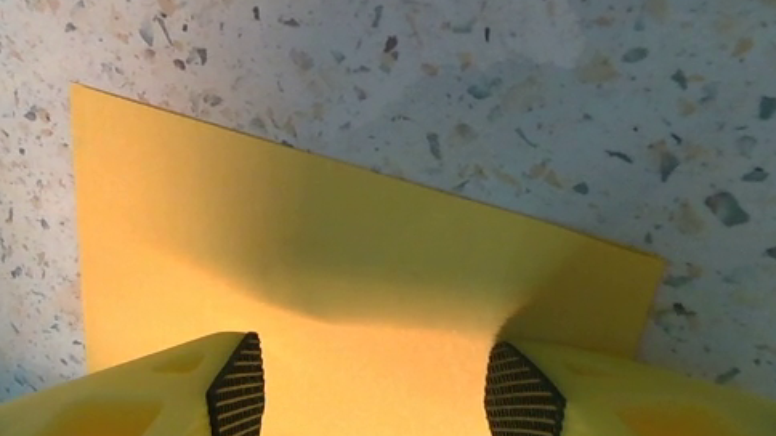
the paper at (340,236) lateral displacement from the jaws:
left by 0.7 centimetres
EE-frame vertical error the paper at (340,236):
up by 1.5 centimetres
remaining TCP advance to the paper at (340,236):
1.0 centimetres
